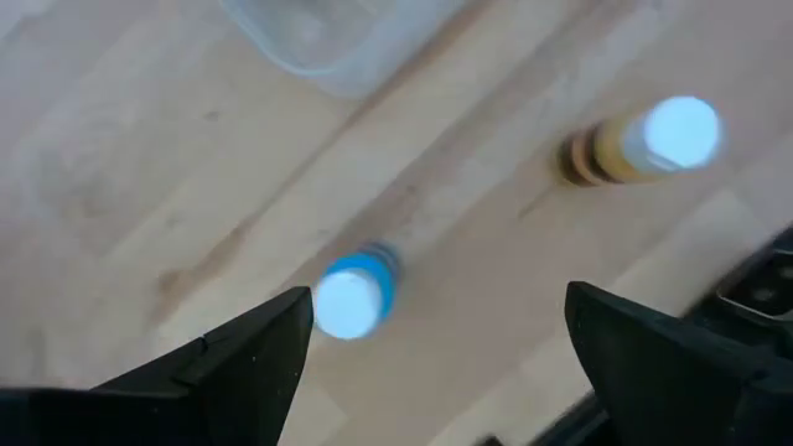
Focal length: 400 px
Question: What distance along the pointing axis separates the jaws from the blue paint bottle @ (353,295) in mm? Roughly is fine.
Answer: About 41 mm, forward only.

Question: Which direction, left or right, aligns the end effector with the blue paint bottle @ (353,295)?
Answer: For the blue paint bottle @ (353,295), it's left.

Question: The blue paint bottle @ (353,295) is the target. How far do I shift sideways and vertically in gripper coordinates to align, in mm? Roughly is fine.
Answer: Go 28 mm to the left and 23 mm down.

